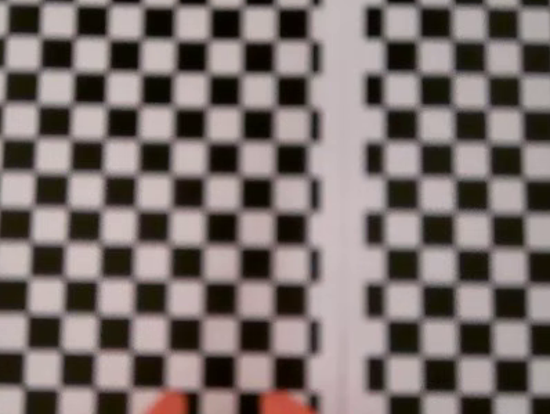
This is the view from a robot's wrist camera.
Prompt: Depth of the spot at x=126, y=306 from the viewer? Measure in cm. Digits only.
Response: 8.6

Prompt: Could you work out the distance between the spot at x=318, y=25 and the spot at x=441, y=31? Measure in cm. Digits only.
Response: 2.3

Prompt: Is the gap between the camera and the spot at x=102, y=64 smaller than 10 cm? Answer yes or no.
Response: Yes

